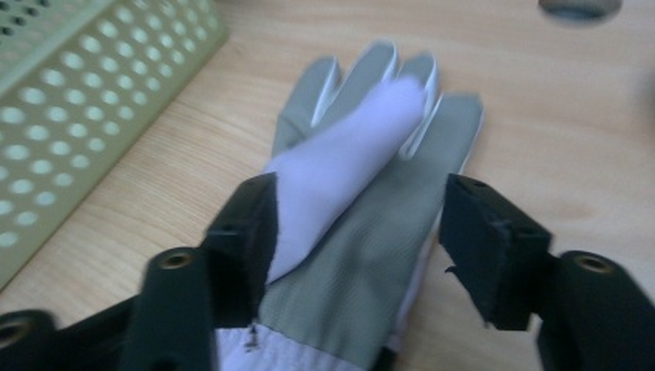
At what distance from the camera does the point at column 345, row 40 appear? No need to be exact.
around 10 inches
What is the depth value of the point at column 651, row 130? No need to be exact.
around 7 inches
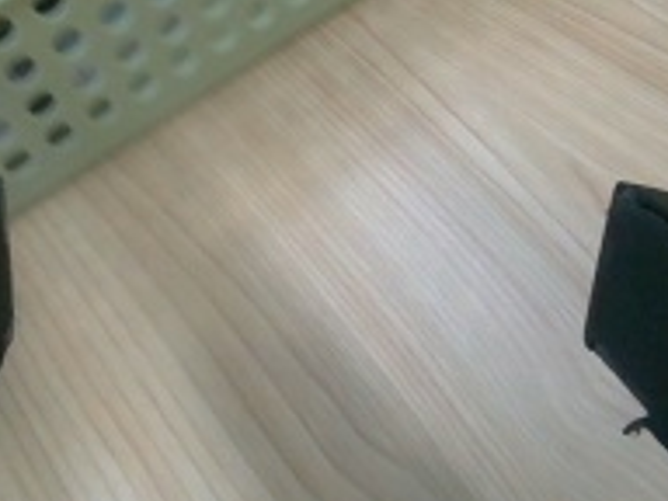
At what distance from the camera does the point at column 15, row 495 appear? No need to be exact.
around 7 inches
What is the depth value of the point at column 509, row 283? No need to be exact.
around 8 inches
